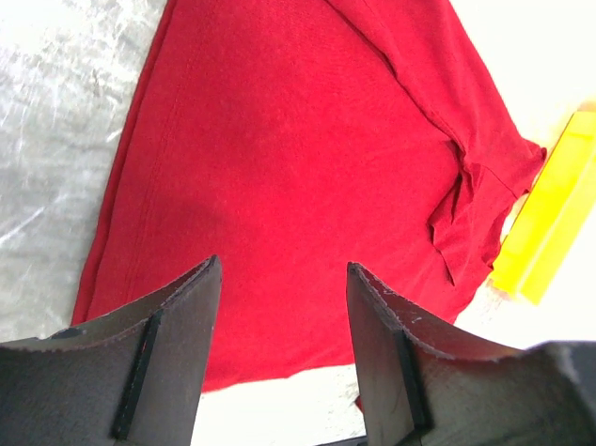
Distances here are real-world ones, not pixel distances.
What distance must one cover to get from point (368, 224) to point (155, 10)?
26.5 cm

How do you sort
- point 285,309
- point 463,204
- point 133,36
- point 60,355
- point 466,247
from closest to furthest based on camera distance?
point 60,355 → point 133,36 → point 285,309 → point 463,204 → point 466,247

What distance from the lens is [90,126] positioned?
191 millimetres

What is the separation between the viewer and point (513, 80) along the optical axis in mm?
472

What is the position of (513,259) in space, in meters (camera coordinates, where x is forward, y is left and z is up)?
(0.661, -0.391, -0.066)

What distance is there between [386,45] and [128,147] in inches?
8.28

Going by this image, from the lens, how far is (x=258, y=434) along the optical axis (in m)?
0.401

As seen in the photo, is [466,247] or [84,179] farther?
[466,247]

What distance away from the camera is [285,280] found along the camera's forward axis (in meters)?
0.328

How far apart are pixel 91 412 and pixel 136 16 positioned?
192 mm

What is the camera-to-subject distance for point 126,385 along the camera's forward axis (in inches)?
2.74

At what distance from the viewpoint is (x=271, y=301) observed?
0.327 meters

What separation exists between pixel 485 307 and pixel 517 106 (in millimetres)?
436

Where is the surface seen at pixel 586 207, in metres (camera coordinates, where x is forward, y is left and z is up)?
(0.803, -0.635, 0.033)

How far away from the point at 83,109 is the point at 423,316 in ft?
0.620

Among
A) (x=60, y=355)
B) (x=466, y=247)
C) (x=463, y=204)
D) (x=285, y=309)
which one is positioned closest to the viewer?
(x=60, y=355)

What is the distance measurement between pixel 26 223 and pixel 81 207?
2.6 cm

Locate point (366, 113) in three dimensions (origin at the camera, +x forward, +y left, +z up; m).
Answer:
(0.314, -0.058, 0.094)

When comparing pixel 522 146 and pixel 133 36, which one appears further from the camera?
pixel 522 146

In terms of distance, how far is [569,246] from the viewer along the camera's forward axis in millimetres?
801

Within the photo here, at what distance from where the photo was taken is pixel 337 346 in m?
0.427

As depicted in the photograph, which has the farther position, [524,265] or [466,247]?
[524,265]

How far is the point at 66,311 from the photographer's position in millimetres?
219
